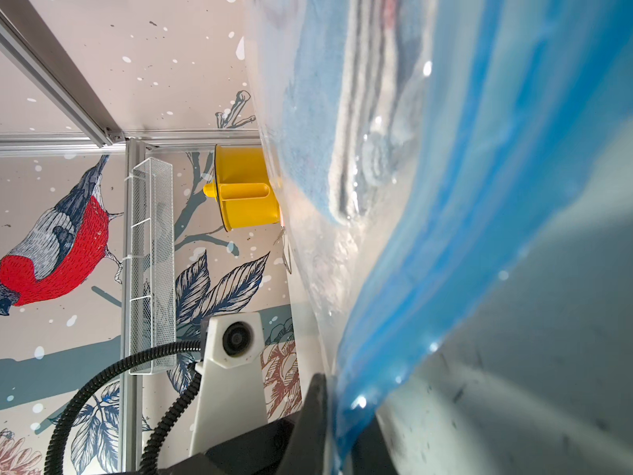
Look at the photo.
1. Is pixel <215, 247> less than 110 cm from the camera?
Yep.
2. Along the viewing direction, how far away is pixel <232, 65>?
About 59.6 cm.
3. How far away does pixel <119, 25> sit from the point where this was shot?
About 49.9 cm.
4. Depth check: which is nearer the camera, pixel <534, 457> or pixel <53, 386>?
Pixel <534, 457>.
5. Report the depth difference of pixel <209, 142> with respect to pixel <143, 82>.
About 16.7 cm.
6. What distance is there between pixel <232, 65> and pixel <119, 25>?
About 19.2 cm.
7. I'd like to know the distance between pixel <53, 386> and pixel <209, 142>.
About 63.4 cm.
